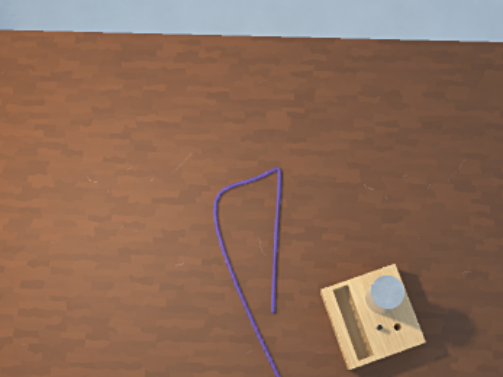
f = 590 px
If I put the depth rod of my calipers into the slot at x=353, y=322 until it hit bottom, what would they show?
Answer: 2.8 cm.
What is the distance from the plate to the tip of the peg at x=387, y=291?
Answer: 6.0 cm.
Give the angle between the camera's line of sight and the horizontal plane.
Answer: 72°.
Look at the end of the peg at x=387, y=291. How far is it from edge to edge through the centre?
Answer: 3.9 cm.
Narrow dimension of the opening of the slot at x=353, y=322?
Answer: 2.1 cm.
